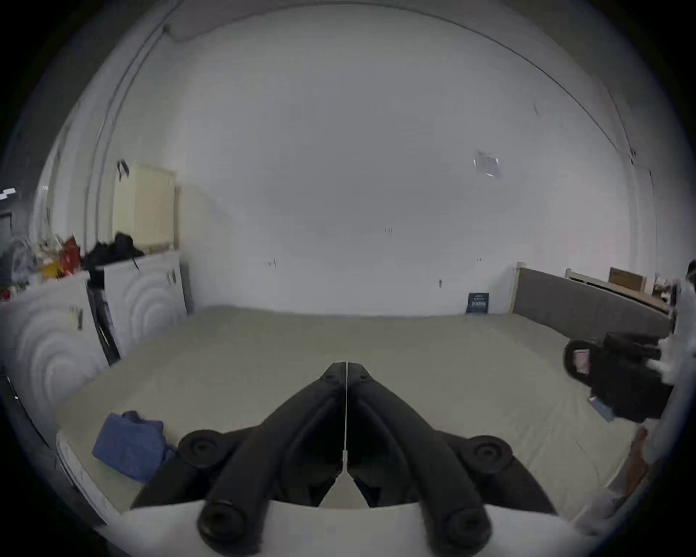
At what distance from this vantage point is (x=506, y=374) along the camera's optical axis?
0.518m

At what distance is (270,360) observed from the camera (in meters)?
0.630

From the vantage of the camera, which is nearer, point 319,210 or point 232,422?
point 232,422

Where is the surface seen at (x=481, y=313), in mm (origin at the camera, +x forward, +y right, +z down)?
(1130, 850, 221)

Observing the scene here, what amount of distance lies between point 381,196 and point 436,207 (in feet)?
1.079

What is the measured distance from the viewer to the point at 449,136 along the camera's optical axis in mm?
962

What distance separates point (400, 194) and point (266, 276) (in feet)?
2.886

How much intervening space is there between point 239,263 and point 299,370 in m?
0.790

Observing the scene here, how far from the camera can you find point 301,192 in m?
1.022

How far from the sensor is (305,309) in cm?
115.0

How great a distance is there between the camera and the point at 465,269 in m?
1.133

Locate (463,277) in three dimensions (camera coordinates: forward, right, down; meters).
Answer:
(1.143, 0.706, -0.011)

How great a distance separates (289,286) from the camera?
112.4cm

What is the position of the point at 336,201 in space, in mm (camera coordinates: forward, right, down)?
(1039, -65, -411)

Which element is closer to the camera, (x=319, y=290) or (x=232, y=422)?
(x=232, y=422)

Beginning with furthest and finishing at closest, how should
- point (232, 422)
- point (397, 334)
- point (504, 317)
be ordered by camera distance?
1. point (504, 317)
2. point (397, 334)
3. point (232, 422)

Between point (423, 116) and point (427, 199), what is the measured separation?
0.542 m

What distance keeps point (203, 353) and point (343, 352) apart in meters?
0.523

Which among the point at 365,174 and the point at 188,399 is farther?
the point at 365,174

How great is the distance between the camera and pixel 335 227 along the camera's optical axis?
1.067m

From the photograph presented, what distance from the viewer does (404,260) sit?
1.113m

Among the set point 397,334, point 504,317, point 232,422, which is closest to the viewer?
point 232,422

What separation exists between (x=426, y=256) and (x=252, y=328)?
0.988m
